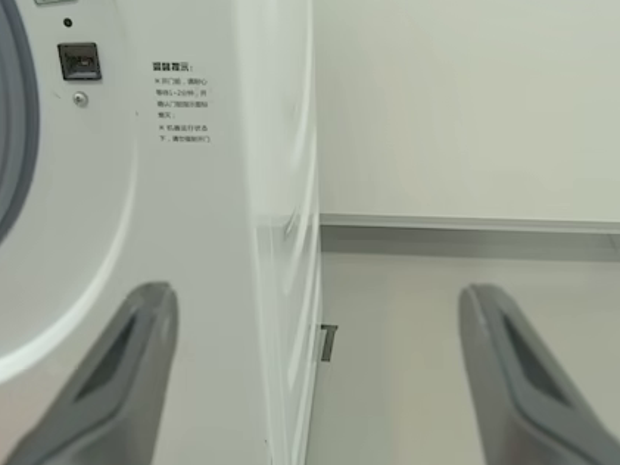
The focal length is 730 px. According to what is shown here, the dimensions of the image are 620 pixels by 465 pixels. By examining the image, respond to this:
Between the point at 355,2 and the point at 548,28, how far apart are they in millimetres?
248

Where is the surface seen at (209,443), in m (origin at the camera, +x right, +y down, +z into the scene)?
(-0.069, 0.145, 0.496)

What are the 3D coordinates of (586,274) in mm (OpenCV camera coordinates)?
(407, 61, 1085)

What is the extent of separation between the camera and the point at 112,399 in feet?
0.26

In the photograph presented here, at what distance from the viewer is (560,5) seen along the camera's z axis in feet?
3.00

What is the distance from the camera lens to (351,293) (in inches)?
40.82

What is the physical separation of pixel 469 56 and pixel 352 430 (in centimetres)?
50.5

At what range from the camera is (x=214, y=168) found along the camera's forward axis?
398mm

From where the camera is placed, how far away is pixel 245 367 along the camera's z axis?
0.46 m

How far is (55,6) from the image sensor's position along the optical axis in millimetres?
378

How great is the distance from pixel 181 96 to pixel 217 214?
0.07 m

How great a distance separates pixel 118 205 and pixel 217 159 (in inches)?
2.99

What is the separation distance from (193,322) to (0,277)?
0.433ft

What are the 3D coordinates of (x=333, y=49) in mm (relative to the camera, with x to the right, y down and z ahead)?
(30, -246, 973)

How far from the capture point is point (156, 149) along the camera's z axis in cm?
39.3

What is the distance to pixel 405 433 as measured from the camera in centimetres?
78.5

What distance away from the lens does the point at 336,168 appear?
41.78 inches

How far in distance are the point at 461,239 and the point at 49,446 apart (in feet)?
3.73
